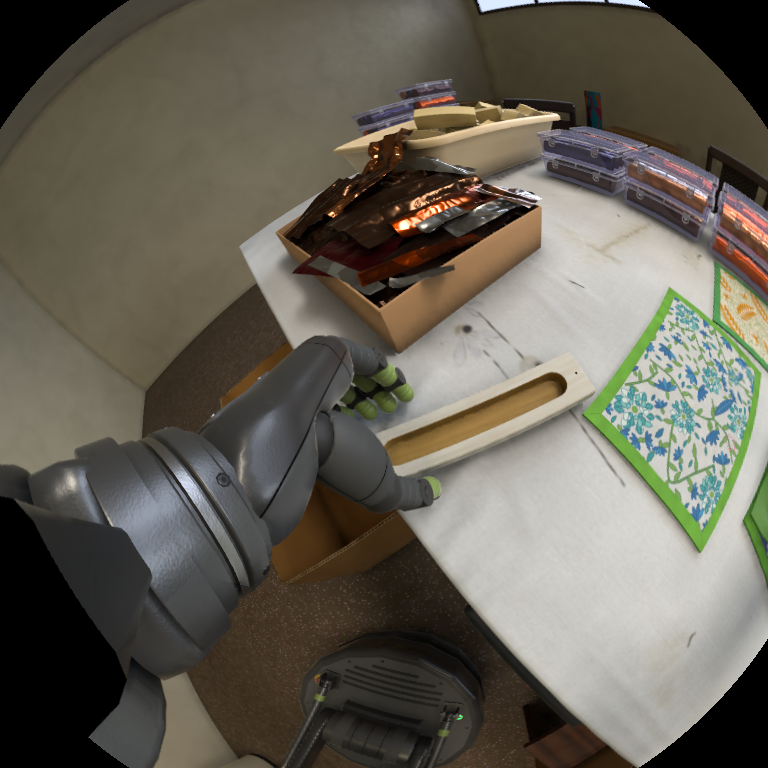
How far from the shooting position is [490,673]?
48.3cm

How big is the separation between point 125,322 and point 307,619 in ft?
8.369

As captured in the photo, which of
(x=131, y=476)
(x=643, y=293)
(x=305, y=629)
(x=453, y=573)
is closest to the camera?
(x=131, y=476)

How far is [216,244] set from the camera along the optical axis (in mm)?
1778

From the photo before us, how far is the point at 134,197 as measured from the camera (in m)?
1.107

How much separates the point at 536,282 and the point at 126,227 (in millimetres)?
2548

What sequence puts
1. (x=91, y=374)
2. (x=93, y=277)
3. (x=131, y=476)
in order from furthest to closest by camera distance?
1. (x=91, y=374)
2. (x=93, y=277)
3. (x=131, y=476)

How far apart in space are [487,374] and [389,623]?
92.6cm

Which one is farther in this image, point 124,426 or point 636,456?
point 124,426

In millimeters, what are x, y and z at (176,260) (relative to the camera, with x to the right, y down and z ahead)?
(-1670, -994, 1644)

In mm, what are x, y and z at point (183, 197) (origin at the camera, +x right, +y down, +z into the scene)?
(-1510, -1405, 1368)

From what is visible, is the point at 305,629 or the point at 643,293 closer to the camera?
the point at 643,293

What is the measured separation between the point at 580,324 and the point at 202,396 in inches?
79.09

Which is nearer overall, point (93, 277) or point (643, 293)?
point (643, 293)

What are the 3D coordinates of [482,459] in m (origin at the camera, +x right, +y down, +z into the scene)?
(0.073, 0.056, 0.191)

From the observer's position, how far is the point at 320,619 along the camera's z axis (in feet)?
2.426

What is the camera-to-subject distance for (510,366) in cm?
22.2

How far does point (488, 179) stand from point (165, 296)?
2462mm

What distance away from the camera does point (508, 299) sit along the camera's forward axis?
0.852 feet

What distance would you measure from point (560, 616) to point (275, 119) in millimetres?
2684

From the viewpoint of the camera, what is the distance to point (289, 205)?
1914 millimetres

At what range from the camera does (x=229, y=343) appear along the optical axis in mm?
1824

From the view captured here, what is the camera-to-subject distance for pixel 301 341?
12.88 inches
